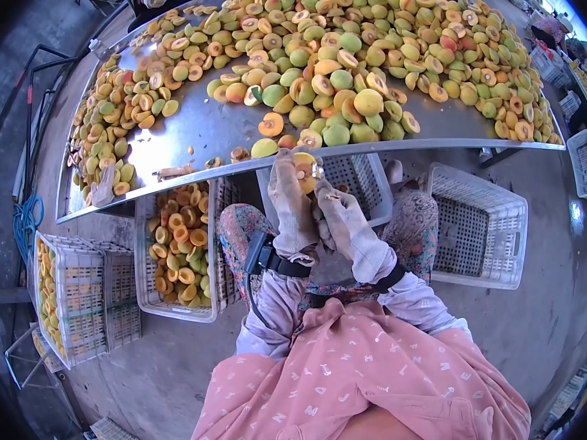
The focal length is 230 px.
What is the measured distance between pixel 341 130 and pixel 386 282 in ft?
1.045

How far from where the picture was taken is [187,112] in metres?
0.574

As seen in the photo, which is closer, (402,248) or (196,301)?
(402,248)

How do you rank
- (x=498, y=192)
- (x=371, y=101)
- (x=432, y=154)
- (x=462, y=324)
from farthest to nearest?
(x=432, y=154), (x=498, y=192), (x=371, y=101), (x=462, y=324)

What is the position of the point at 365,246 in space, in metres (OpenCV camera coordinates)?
(0.096, 0.035, 0.290)

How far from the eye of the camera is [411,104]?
49.6 centimetres

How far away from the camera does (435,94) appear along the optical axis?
0.450 metres

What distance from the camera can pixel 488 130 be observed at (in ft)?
1.483

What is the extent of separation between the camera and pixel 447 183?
26.31 inches

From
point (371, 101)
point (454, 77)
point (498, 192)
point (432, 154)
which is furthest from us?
point (432, 154)

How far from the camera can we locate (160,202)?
2.656 ft

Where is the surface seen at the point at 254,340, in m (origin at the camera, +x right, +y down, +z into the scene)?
(-0.061, 0.187, 0.312)

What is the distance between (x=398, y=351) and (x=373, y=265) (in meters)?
0.123

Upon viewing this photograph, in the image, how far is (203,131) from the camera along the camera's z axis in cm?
55.4

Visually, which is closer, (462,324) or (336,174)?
(462,324)

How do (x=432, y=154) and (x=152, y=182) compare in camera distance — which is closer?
(x=152, y=182)

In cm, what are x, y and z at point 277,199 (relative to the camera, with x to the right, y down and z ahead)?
(-2.3, -2.9, 32.5)

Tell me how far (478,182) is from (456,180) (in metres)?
0.083

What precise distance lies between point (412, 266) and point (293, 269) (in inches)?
9.97

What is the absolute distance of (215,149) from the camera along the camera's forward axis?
54.3 cm

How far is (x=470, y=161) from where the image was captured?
825 millimetres

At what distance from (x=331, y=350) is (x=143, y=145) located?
2.433 ft

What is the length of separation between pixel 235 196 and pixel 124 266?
626mm
